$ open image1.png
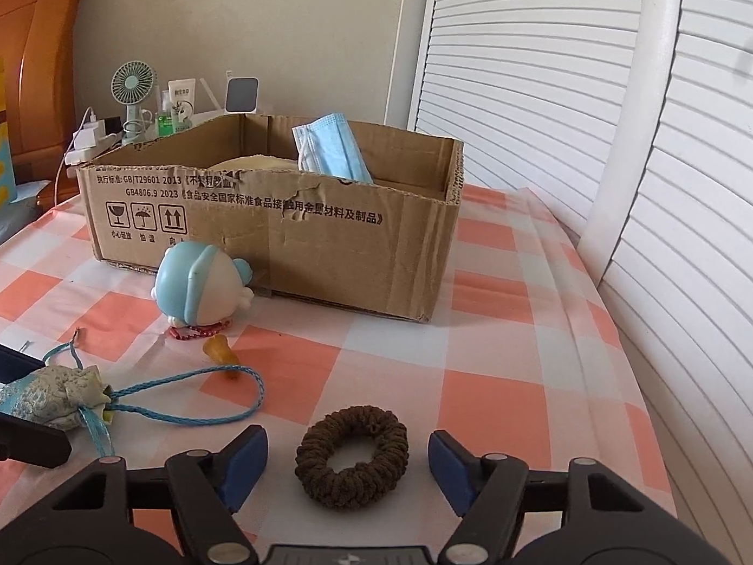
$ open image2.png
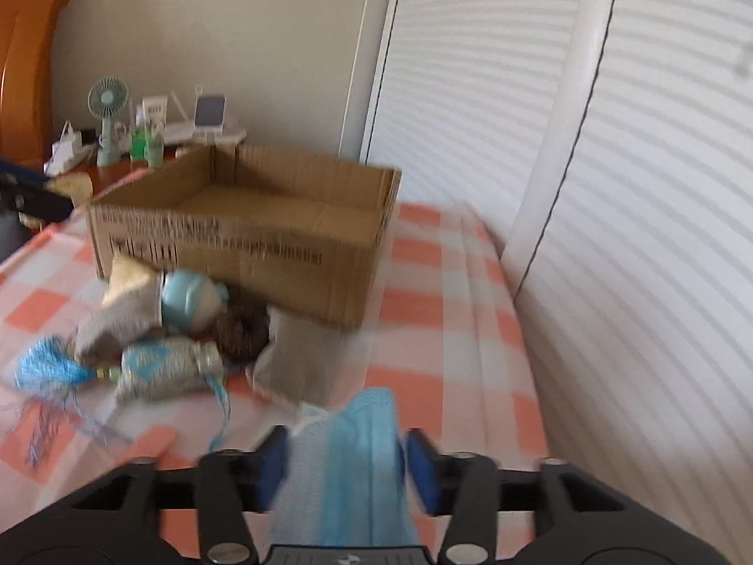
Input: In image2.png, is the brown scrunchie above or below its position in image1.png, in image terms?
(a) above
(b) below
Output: a
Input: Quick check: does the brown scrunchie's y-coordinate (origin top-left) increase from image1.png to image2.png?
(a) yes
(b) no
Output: b
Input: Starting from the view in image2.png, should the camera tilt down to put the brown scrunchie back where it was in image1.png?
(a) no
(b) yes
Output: a
